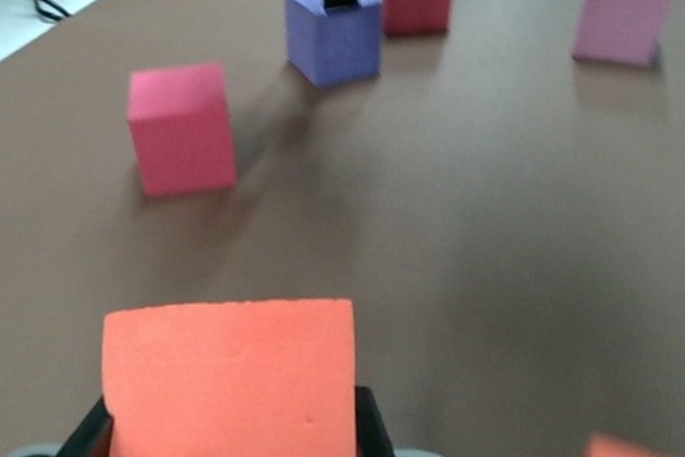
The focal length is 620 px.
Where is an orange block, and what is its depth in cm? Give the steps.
Position in the image: (229, 427)
Edges: (111, 438), (354, 438)
Size in the image = 354 - 111 = 243 px
True size ≈ 5.1 cm
Depth = focal length × true size / size in the image = 620 × 5.1 / 243 = 13.0 cm
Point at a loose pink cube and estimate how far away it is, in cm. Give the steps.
Position in the image: (623, 10)
Edges: (582, 3), (666, 19)
Size in the image = √((666 - 582)² + (19 - 3)²) = 86 px
True size ≈ 6.2 cm
Depth = focal length × true size / size in the image = 620 × 6.2 / 86 = 44.7 cm
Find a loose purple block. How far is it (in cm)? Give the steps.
Position in the image: (335, 34)
Edges: (286, 34), (382, 34)
Size in the image = 382 - 286 = 96 px
True size ≈ 7.9 cm
Depth = focal length × true size / size in the image = 620 × 7.9 / 96 = 51.0 cm
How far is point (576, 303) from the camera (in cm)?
31.4
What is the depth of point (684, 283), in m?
0.32
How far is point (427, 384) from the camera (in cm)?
28.4
